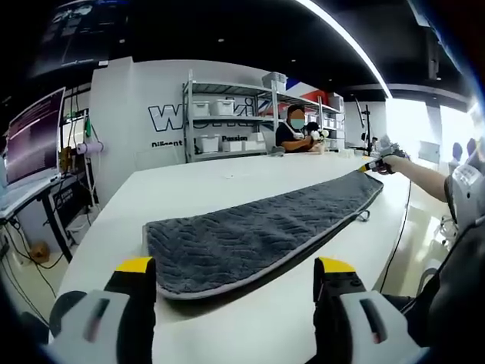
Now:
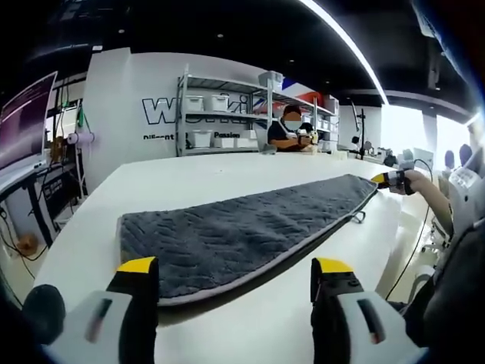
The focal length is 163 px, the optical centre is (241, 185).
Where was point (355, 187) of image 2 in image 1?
[361, 186]
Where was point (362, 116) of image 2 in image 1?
[367, 112]
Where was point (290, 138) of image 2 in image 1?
[298, 138]
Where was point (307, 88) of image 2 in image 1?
[310, 87]
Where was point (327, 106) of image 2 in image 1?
[332, 104]
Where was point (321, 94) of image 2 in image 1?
[325, 92]
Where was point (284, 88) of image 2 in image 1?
[287, 88]
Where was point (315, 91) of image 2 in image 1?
[319, 89]
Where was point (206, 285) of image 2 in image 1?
[227, 280]
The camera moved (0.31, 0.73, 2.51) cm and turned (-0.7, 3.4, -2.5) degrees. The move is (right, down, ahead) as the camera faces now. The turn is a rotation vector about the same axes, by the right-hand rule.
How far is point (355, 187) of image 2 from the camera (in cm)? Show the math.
Same point in image 1: (361, 186)
Lens distortion: too large to triangulate
Estimated depth ≈ 40.4 cm
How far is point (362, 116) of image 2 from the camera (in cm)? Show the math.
Same point in image 1: (367, 112)
Lens distortion: too large to triangulate
Estimated depth ≈ 167.6 cm
